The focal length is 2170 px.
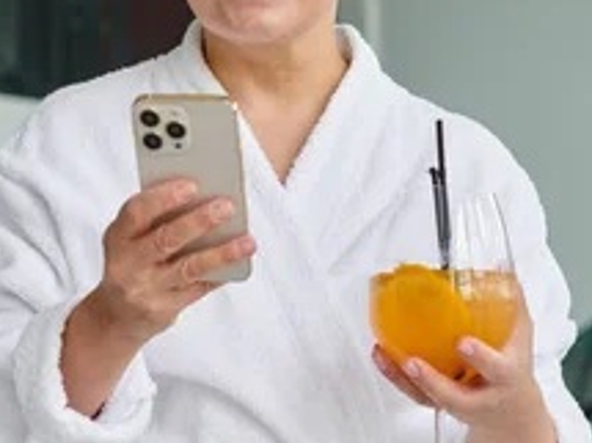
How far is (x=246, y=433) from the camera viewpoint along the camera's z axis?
1.56m

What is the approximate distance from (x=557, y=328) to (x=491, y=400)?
0.22 m

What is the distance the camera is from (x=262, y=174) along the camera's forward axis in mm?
1636

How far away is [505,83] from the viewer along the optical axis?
9902 millimetres

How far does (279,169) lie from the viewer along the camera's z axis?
167cm

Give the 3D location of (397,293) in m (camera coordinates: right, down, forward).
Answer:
(0.07, 0.05, 1.43)

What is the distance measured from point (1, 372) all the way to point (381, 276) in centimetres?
26

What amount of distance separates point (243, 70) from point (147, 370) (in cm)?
29

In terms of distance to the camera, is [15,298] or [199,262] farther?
[15,298]

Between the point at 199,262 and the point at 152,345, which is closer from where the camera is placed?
the point at 199,262

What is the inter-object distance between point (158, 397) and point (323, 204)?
20 centimetres

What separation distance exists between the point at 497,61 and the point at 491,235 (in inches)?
336

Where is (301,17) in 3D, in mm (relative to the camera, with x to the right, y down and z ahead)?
(4, -151, 1603)

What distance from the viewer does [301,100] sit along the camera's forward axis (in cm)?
170

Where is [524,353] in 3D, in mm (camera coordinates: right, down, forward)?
(148, 85, 1417)

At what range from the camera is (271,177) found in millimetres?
1633

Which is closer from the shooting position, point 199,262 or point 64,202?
point 199,262

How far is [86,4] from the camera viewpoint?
937cm

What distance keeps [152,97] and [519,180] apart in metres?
0.44

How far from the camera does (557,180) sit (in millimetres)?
9609

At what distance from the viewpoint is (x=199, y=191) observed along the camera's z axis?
1.31m
